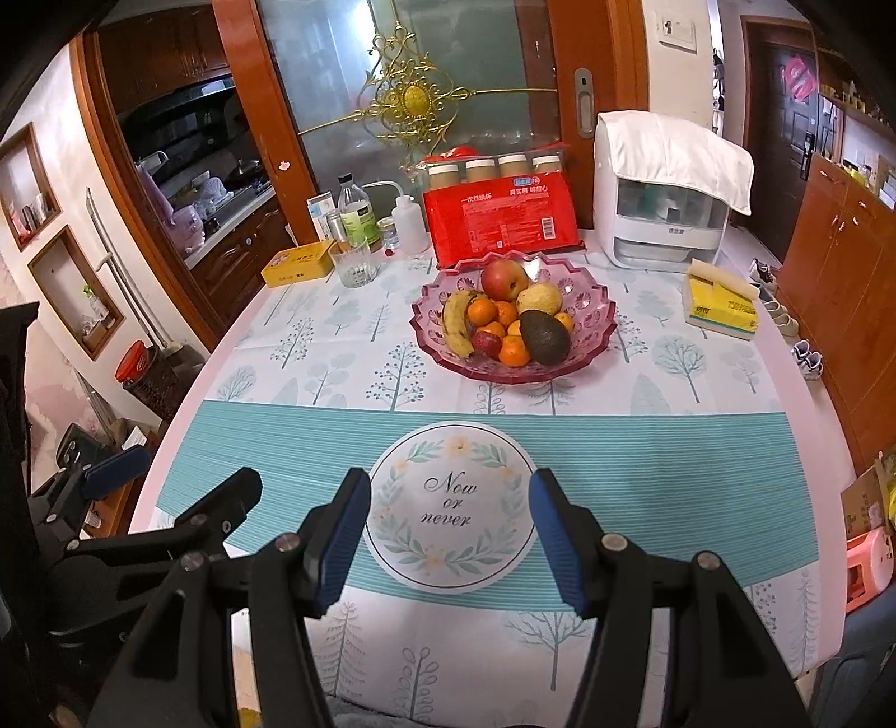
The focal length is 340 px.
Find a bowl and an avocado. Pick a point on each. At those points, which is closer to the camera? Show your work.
Bowl: pixel (586, 302), depth ≈ 46.2 cm
Avocado: pixel (546, 337), depth ≈ 39.4 cm
Comparison: 39.4 < 46.2
Answer: avocado
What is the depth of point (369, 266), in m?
0.651
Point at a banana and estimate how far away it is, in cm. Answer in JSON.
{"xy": [455, 307], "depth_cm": 46.5}
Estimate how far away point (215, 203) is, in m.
1.256
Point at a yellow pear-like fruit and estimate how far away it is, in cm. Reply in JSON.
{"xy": [542, 297], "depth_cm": 44.0}
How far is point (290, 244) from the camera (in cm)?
178.2
